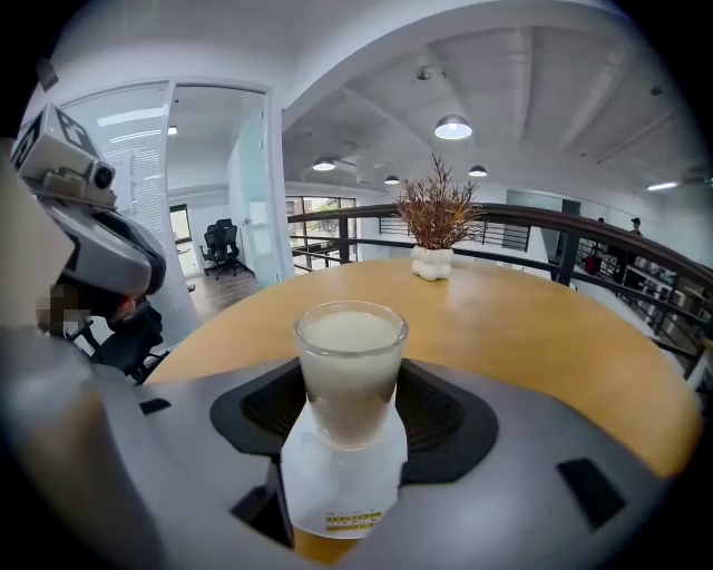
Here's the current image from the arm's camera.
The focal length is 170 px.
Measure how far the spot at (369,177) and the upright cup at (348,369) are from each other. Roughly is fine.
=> 539 cm
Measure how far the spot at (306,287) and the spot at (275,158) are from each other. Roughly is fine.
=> 171 cm
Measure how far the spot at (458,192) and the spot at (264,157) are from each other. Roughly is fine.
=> 183 cm
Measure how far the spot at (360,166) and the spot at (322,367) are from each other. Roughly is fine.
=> 529 cm
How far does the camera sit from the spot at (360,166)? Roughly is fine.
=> 422 cm
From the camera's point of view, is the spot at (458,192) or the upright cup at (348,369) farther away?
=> The spot at (458,192)
